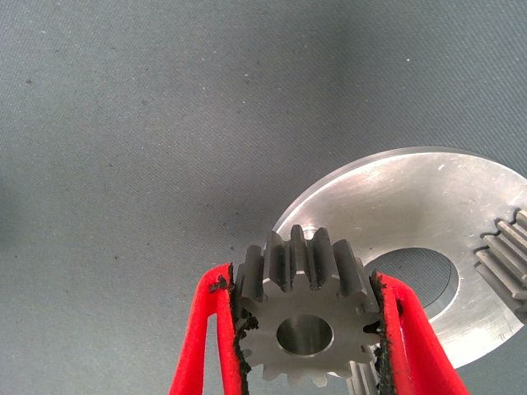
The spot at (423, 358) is 3.1 inches above the tabletop.
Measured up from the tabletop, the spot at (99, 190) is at 0.0 inches.
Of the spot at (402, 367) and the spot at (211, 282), the spot at (402, 367) is higher.
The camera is 4.9 inches above the tabletop.
